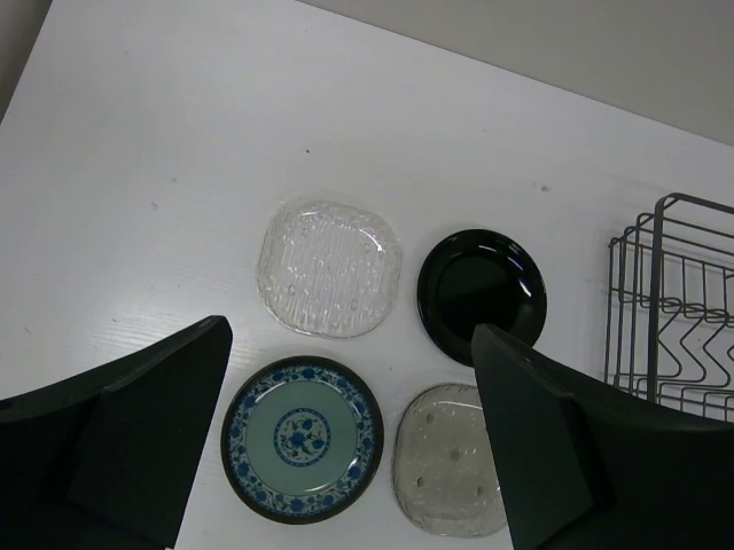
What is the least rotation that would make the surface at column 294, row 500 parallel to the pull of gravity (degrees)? Approximately 69°.
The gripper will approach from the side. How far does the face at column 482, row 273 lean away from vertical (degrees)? Approximately 89°.
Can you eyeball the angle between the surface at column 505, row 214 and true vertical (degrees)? Approximately 90°.
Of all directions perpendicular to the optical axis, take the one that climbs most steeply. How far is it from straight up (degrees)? Approximately 73°.
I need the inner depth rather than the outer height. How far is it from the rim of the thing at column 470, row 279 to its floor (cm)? Approximately 1.2 cm.
